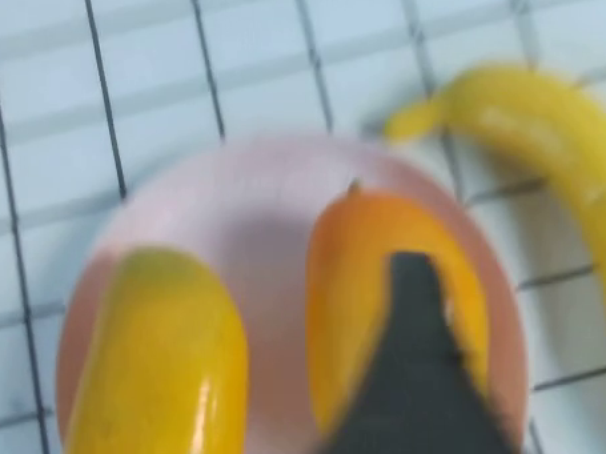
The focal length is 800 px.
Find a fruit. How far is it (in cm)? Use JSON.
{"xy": [161, 388], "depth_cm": 27.8}
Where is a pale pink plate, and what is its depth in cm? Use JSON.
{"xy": [241, 207], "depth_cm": 35.9}
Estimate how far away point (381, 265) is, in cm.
28.8
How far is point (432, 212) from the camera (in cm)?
34.7
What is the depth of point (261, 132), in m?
0.369
